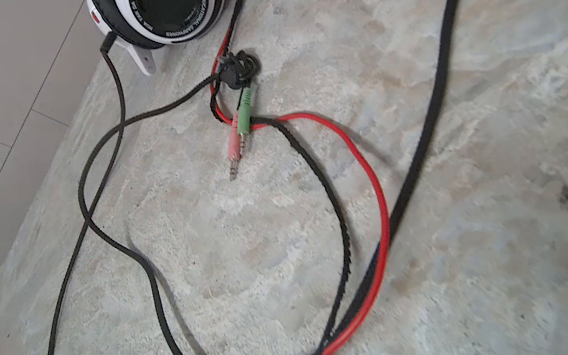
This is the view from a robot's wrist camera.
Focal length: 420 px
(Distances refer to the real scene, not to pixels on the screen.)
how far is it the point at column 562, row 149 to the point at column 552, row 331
2.4in.
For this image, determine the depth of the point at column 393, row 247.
7.8in.
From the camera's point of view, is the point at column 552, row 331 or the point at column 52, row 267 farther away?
The point at column 52, row 267.
